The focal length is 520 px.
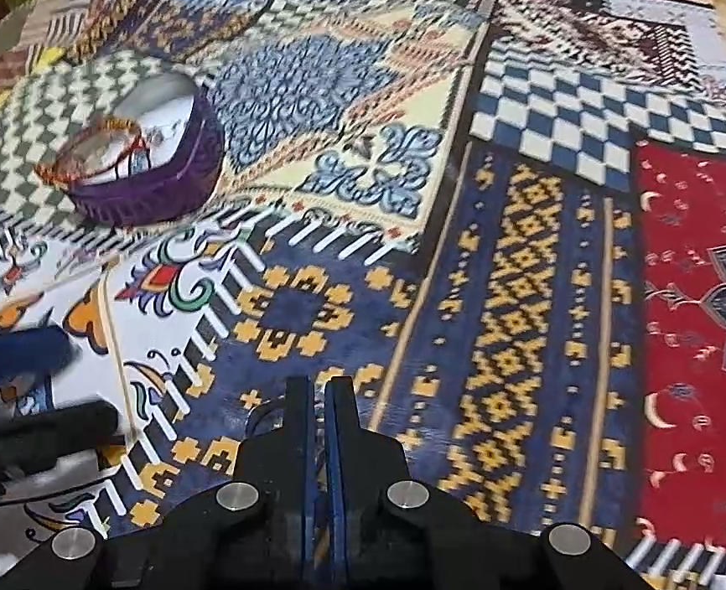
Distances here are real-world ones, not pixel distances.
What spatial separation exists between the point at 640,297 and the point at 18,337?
0.776 feet

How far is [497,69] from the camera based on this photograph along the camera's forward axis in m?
0.26

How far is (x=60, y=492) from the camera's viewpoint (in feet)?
0.46

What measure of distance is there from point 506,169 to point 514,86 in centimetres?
6.1

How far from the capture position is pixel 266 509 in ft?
0.26

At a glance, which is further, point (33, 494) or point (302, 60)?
point (302, 60)

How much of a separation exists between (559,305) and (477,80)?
126mm

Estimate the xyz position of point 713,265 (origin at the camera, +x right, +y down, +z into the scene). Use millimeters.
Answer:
(159, -11, 195)

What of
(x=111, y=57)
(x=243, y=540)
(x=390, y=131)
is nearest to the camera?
(x=243, y=540)

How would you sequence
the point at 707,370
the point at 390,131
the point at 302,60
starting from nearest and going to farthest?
the point at 707,370
the point at 390,131
the point at 302,60

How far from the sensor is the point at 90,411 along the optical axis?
14.1 centimetres

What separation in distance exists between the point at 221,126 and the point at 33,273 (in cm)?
14.0

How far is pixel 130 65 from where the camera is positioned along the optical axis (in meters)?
0.37

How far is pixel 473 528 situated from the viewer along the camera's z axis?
7.3 centimetres

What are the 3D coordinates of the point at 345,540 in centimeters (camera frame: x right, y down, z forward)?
(-0.2, 3.8, 7.4)

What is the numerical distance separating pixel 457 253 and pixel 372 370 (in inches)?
2.51

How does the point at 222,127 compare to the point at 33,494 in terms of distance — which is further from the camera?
the point at 222,127

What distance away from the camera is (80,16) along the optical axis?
82.0 cm

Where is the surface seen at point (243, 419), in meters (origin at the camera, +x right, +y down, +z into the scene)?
(-0.037, 0.039, 0.157)

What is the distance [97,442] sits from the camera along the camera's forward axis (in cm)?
14.4

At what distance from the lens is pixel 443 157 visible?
218 millimetres

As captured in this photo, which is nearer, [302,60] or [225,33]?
[302,60]

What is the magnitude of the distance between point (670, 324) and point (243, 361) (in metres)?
0.16
